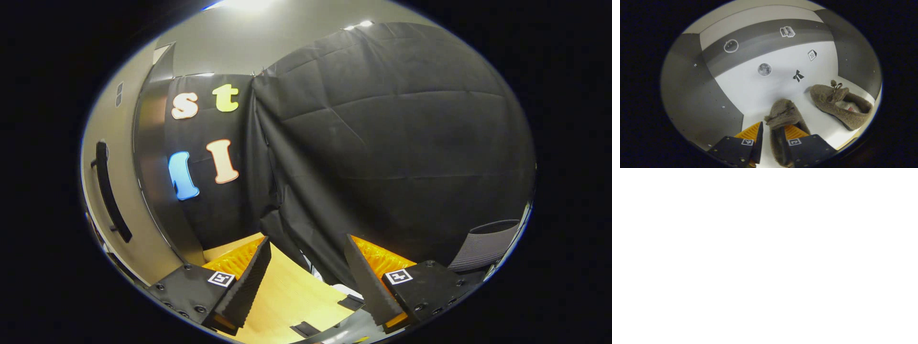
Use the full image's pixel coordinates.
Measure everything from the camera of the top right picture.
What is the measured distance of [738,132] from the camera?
17.5 cm

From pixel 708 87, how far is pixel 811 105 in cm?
31.9

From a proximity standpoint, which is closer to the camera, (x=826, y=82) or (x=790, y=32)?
(x=790, y=32)

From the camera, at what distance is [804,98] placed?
0.252 meters

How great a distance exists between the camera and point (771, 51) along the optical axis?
0.190 m

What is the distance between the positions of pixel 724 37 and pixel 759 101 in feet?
0.911

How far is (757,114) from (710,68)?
0.254 metres

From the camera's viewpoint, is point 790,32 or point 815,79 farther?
point 815,79

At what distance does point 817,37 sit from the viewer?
6.63 inches

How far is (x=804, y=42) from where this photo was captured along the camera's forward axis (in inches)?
7.13

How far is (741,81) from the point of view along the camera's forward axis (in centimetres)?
22.4

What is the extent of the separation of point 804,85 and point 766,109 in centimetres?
17.8

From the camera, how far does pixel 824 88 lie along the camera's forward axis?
179mm

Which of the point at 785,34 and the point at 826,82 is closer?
the point at 785,34

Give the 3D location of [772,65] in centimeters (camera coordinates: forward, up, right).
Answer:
(21.0, 6.6, 1.0)

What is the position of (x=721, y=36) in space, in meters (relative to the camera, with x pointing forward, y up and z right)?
(0.144, 0.170, -0.146)

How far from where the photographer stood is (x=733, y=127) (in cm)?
17.2

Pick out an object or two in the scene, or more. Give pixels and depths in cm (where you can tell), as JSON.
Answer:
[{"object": "white cabinet shelf", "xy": [750, 93], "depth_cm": 24.6}, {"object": "fuzzy brown slipper", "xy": [783, 116]}]
